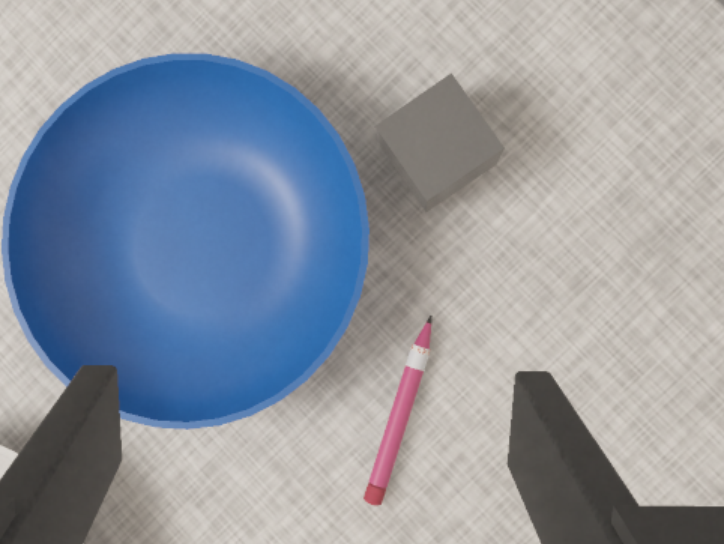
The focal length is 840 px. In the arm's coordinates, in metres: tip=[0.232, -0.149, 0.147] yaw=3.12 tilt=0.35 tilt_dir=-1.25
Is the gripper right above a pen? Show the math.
Pen: pixel (398, 417)
Where the gripper would land: (383, 352)
Gap right in the picture ~ 0.007 m
Gap up in the picture ~ -0.027 m
Picture right, in the arm's axes = (cos(yaw), sin(yaw)) = (cos(3.12), sin(3.12)) = (-1.000, 0.022)
Picture up, in the arm's axes = (-sin(yaw), cos(yaw)) = (-0.022, -1.000)
Move = gap right * picture right + gap up * picture up = 0.007 * (-1.000, 0.022) + (-0.027) * (-0.022, -1.000) = (-0.006, 0.027) m
New position = tip + move = (0.232, -0.149) + (-0.006, 0.027) = (0.226, -0.122) m
Length of the move = sqrt((-0.006)**2 + 0.027**2) = 0.028 m
Lined up (within 0.02 m)? 0.028 >= 0.02, so no
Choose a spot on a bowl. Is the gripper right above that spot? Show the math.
Bowl: pixel (187, 238)
Where the gripper would land: (383, 352)
Gap right in the picture ~ -0.090 m
Gap up in the picture ~ 0.051 m
Picture right, in the arm's axes = (cos(yaw), sin(yaw)) = (cos(3.12), sin(3.12)) = (-1.000, 0.022)
Picture up, in the arm's axes = (-sin(yaw), cos(yaw)) = (-0.022, -1.000)
Move = gap right * picture right + gap up * picture up = -0.090 * (-1.000, 0.022) + 0.051 * (-0.022, -1.000) = (0.089, -0.053) m
New position = tip + move = (0.232, -0.149) + (0.089, -0.053) = (0.321, -0.202) m
Length of the move = sqrt(0.089**2 + (-0.053)**2) = 0.104 m
Lined up (within 0.02 m)? 0.104 >= 0.02, so no
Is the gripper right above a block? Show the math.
Block: pixel (439, 142)
Where the gripper would land: (383, 352)
Gap right in the picture ~ 0.023 m
Gap up in the picture ~ 0.087 m
Picture right, in the arm's axes = (cos(yaw), sin(yaw)) = (cos(3.12), sin(3.12)) = (-1.000, 0.022)
Picture up, in the arm's axes = (-sin(yaw), cos(yaw)) = (-0.022, -1.000)
Move = gap right * picture right + gap up * picture up = 0.023 * (-1.000, 0.022) + 0.087 * (-0.022, -1.000) = (-0.025, -0.086) m
New position = tip + move = (0.232, -0.149) + (-0.025, -0.086) = (0.207, -0.235) m
Length of the move = sqrt((-0.025)**2 + (-0.086)**2) = 0.090 m
Lined up (within 0.02 m)? 0.090 >= 0.02, so no
